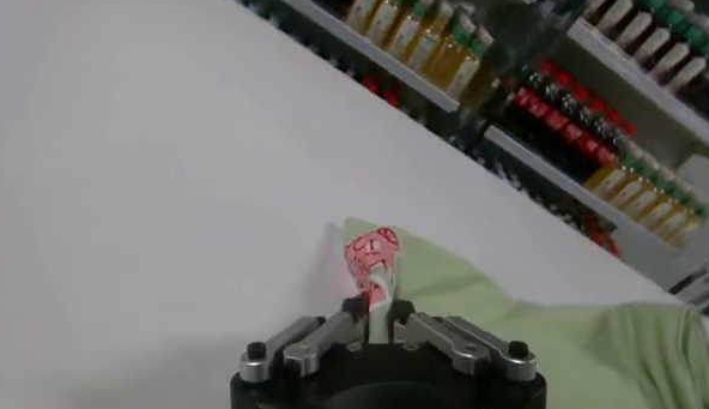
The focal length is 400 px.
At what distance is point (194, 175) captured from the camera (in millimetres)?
269

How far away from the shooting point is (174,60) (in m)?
0.343

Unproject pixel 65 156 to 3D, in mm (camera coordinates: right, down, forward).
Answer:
(-173, -29, 232)

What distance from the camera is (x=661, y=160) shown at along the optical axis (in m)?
1.283

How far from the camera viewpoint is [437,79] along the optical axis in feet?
3.569

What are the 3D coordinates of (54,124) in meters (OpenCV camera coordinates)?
(-0.189, -0.050, 0.244)

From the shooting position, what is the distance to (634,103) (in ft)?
3.949

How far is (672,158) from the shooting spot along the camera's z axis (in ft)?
4.214

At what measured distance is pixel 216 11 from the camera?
455 millimetres

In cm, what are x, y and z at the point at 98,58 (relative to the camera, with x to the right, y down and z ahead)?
(-19.9, -11.3, 30.2)

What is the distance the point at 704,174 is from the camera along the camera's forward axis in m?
1.313

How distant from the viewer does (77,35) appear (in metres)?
0.307
